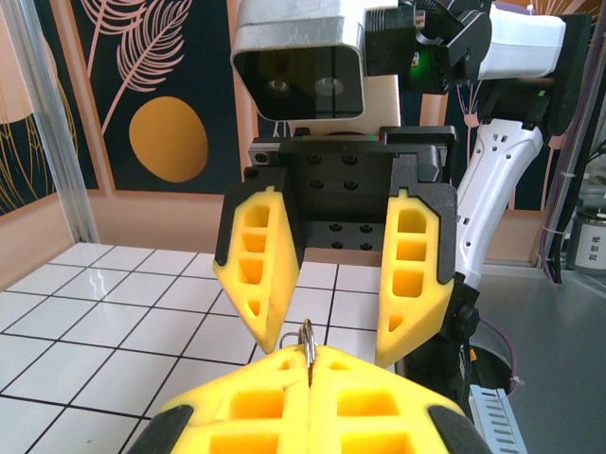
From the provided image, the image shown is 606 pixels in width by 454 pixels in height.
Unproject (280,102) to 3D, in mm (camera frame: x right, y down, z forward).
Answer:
(-8, -47, 140)

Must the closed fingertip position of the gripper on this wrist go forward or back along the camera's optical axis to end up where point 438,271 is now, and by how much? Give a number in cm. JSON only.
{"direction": "forward", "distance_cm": 3.9}

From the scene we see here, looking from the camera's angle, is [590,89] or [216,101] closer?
[590,89]

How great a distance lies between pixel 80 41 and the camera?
0.726 meters

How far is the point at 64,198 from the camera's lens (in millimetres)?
851

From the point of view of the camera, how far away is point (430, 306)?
0.427 ft

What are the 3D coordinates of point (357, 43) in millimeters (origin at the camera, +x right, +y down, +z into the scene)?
(17, -56, 112)

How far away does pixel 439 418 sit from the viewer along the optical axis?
60 millimetres

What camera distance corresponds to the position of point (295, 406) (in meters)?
0.064

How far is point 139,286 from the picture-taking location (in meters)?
0.689

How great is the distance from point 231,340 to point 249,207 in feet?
1.453

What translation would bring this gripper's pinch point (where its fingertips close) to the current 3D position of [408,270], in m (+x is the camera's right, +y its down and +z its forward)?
(0.038, -0.019, 0.043)

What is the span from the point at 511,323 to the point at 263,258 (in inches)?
22.39

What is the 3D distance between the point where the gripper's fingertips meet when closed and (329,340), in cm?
48.2

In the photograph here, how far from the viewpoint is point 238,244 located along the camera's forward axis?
0.153m

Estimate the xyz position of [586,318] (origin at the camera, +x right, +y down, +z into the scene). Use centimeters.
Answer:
(45.3, 14.2, 58.8)

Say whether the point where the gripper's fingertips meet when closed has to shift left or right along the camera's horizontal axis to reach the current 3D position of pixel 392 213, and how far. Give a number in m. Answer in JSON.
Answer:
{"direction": "right", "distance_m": 0.034}

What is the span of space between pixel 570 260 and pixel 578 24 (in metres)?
0.472

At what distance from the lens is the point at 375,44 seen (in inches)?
4.65

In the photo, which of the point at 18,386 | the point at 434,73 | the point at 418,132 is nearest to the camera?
the point at 418,132

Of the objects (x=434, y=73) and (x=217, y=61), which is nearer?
(x=434, y=73)

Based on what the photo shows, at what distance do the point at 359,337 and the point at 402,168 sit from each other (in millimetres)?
450

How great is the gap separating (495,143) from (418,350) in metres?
0.264

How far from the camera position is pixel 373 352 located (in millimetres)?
531

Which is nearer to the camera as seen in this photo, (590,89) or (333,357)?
(333,357)

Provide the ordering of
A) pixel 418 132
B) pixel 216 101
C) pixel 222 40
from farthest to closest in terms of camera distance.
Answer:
pixel 216 101, pixel 222 40, pixel 418 132

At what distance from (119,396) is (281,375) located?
0.485 meters
